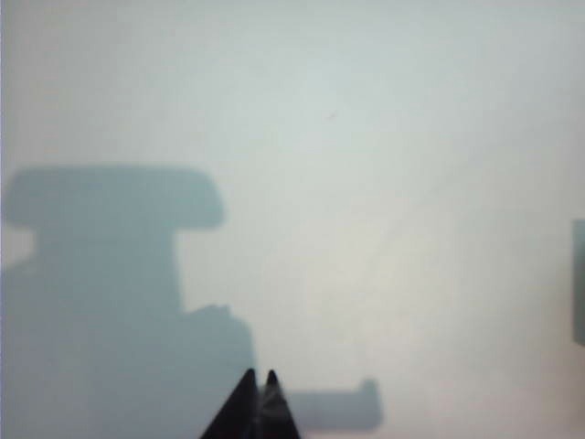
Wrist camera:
depth of the spot at (202,378):
172 mm.
the spot at (417,313) z distance from camera:
178 mm.
measured depth of the spot at (258,200):
180 mm.
